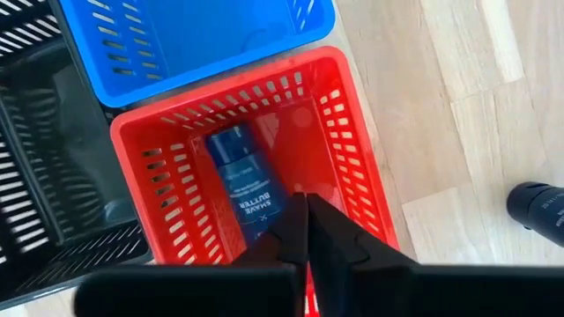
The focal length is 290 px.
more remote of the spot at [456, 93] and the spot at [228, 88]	the spot at [456, 93]
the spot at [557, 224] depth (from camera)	149 mm
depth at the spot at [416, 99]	177 mm
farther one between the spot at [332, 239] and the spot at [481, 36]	the spot at [481, 36]
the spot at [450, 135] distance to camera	178 mm
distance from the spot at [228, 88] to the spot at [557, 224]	181 mm
